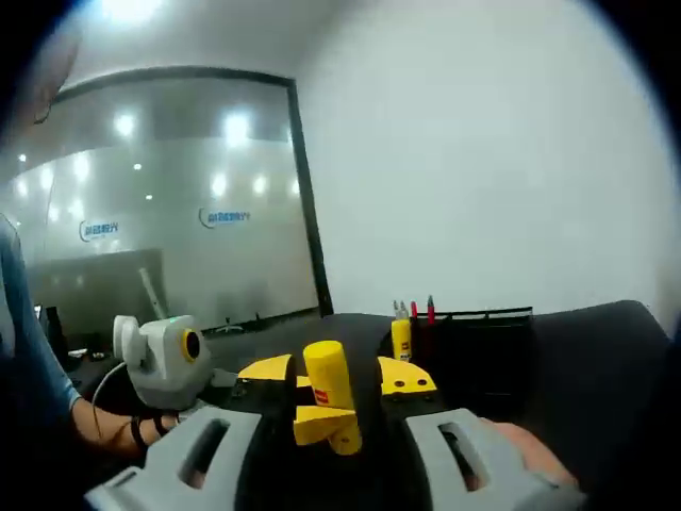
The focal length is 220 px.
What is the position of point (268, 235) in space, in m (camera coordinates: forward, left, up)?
(1.020, 0.328, 0.090)

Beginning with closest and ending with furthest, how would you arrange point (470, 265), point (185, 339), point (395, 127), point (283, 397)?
point (283, 397) → point (185, 339) → point (470, 265) → point (395, 127)

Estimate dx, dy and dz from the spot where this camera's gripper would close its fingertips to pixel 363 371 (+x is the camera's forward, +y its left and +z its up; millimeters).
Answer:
(275, -38, -175)

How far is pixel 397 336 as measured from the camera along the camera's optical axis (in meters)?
0.320

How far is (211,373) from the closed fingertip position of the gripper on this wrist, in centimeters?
14.6

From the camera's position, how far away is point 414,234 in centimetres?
69.1

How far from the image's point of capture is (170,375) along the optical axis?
0.344 feet

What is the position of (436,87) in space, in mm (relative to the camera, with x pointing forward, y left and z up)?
(513, -308, 524)

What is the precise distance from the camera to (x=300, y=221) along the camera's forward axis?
3.695 feet

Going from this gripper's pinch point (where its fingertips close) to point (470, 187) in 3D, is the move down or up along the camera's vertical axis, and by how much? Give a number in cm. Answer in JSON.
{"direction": "up", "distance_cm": 23.7}

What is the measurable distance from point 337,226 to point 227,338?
27.03 inches

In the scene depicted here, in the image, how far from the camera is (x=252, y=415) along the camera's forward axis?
0.178 ft

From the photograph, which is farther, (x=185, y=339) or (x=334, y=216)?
(x=334, y=216)

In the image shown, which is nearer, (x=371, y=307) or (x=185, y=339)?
(x=185, y=339)

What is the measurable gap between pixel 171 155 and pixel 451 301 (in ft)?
4.238

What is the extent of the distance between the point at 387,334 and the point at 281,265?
2.562 ft

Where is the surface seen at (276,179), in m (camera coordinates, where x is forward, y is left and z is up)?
(1.081, 0.320, 0.387)

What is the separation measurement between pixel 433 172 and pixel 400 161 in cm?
13.5

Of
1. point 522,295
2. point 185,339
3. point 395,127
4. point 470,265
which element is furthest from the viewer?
point 395,127

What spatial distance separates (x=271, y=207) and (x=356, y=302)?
60.5 cm

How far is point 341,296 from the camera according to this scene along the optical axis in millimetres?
1035

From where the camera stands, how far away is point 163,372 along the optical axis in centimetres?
10.1

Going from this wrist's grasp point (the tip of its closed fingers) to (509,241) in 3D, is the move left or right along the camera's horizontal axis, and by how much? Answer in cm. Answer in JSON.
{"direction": "right", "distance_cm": 42.0}

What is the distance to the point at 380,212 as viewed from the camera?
31.22 inches

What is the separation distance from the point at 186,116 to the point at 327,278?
1159mm

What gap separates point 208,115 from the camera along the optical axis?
0.888 metres

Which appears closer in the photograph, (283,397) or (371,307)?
(283,397)
